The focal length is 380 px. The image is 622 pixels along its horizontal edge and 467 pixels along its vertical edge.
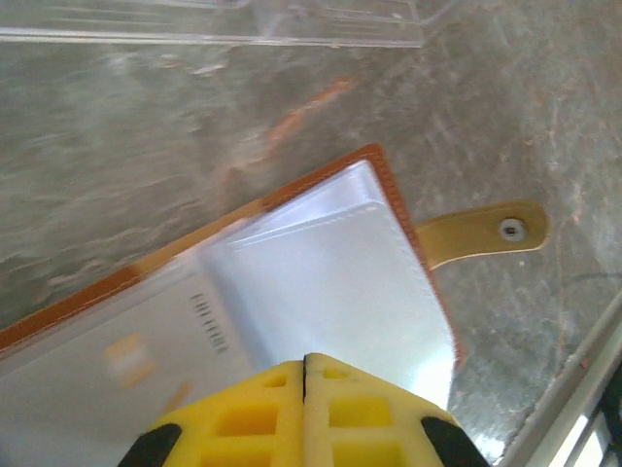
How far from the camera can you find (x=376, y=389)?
73 millimetres

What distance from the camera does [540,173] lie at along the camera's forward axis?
257mm

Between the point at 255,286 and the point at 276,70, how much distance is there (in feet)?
0.26

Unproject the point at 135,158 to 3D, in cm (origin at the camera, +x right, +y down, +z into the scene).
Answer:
(-4.7, -2.1, 10.5)

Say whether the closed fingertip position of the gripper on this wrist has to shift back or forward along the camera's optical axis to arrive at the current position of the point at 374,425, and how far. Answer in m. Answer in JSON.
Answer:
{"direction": "back", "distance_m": 0.022}

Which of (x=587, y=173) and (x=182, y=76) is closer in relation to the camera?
(x=182, y=76)

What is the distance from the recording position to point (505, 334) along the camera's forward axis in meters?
0.20

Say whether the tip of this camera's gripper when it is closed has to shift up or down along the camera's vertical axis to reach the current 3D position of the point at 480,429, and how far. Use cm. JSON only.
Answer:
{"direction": "down", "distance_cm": 5.9}

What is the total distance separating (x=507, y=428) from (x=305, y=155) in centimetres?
17.4

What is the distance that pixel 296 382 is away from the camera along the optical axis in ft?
0.25

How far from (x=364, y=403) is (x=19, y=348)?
7.7 centimetres

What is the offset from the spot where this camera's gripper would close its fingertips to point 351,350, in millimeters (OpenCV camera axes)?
(14, 5, 39)

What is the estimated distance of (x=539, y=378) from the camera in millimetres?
221

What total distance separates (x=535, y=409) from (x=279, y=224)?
0.19 m

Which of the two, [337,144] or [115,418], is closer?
[115,418]

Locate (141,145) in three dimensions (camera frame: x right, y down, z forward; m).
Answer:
(-0.046, -0.025, 0.106)

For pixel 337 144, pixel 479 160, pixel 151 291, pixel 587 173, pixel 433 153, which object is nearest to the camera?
pixel 151 291

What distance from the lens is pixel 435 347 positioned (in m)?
0.16

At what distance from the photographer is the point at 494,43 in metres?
0.24

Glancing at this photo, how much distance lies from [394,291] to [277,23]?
0.11 metres

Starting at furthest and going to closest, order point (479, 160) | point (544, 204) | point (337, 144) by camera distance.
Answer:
point (544, 204), point (479, 160), point (337, 144)

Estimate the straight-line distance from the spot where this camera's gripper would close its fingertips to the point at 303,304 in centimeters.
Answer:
3.2

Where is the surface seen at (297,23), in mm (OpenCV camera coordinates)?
(-3, -80, 145)

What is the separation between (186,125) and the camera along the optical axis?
4.52 inches

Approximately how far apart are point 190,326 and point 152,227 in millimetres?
29

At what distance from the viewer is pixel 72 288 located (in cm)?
9.2

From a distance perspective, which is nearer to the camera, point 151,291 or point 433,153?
point 151,291
